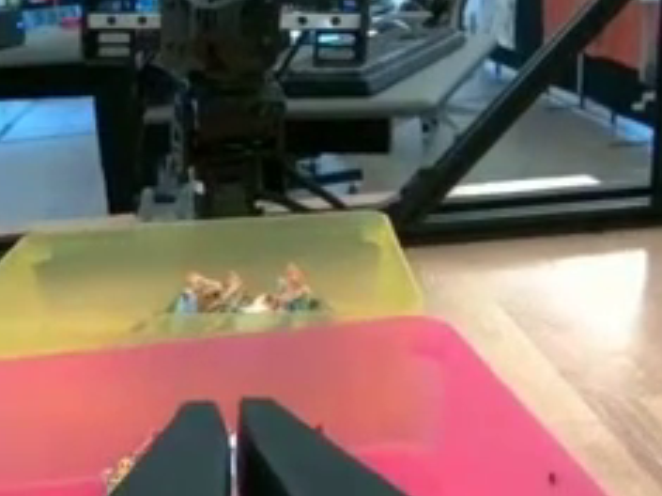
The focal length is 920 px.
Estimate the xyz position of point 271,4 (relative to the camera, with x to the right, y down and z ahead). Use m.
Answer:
(-0.038, -0.148, 0.561)

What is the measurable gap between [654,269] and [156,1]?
39.8 centimetres

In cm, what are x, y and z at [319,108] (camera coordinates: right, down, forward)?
(-1.7, -15.7, 105.0)

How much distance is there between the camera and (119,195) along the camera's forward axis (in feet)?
3.842

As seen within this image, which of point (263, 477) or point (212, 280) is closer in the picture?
point (263, 477)

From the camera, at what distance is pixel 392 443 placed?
463 millimetres

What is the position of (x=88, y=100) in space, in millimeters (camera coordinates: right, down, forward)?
(-326, -200, 1195)

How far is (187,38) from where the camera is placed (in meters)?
0.539

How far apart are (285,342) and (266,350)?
0.010 metres

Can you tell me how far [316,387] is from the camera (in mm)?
449

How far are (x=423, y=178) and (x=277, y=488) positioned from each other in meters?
0.718

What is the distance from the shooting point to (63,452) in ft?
1.399

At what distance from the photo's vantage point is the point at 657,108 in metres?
0.787

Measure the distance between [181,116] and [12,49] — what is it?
0.614 m

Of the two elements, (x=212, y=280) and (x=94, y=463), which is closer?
(x=94, y=463)

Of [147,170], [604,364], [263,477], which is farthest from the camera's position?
[147,170]

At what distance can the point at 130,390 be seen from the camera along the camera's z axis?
16.82 inches

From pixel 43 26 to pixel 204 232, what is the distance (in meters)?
0.841

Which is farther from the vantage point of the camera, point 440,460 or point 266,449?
point 440,460

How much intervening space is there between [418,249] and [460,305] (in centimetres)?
12.5

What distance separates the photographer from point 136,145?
1.121m

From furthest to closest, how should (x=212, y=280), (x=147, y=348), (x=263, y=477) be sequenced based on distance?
(x=212, y=280) → (x=147, y=348) → (x=263, y=477)

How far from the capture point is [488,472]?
0.404 meters
